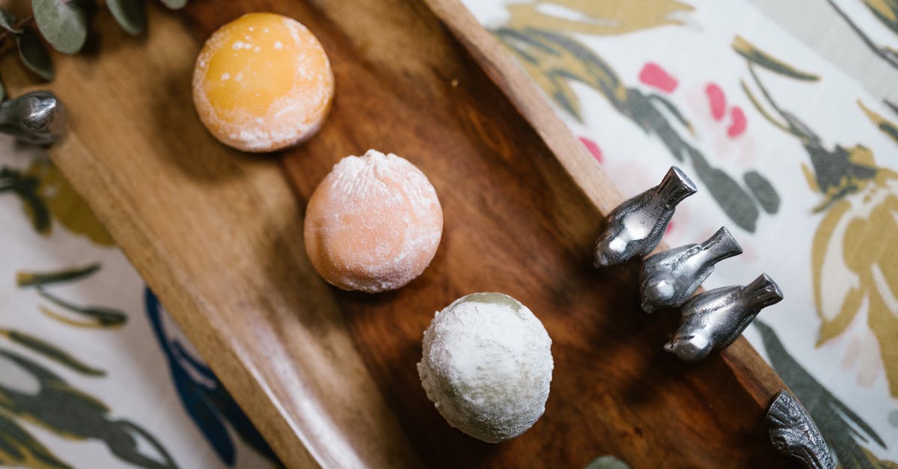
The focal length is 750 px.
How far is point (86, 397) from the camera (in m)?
0.288
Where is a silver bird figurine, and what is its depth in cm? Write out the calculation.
Pixel: (720, 317)
Endpoints: (667, 351), (775, 282)
Apparent size = sqrt((775 - 667)**2 + (351 - 282)**2) = 128 px
Real size ~ 3.8 cm
Distance from the camera = focal length * real size / apparent size = 750 * 3.8 / 128 = 22.3 cm
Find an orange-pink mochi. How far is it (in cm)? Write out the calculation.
Pixel: (373, 224)
Endpoints: (331, 283), (412, 164)
Apparent size = sqrt((412 - 331)**2 + (283 - 164)**2) = 144 px
Real size ~ 4.5 cm
Distance from the camera = focal length * real size / apparent size = 750 * 4.5 / 144 = 23.4 cm
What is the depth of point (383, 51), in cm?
26.4
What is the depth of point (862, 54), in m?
0.270
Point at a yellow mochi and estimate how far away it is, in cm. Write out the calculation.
Pixel: (263, 83)
Endpoints: (193, 92), (331, 75)
Apparent size = sqrt((331 - 193)**2 + (92 - 75)**2) = 139 px
Real size ~ 4.5 cm
Distance from the camera = focal length * real size / apparent size = 750 * 4.5 / 139 = 24.3 cm
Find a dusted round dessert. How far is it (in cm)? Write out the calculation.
Pixel: (488, 366)
Endpoints: (471, 295), (504, 440)
Apparent size = sqrt((504 - 471)**2 + (440 - 295)**2) = 149 px
Real size ~ 4.4 cm
Distance from the camera = focal length * real size / apparent size = 750 * 4.4 / 149 = 22.1 cm
